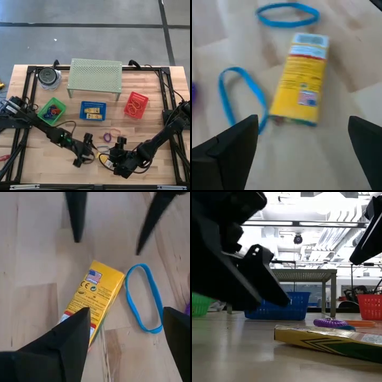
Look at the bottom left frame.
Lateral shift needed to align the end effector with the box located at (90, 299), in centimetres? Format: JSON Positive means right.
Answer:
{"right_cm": -3.3}
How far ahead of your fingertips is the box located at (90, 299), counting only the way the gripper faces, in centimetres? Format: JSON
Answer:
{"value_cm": 6.2}
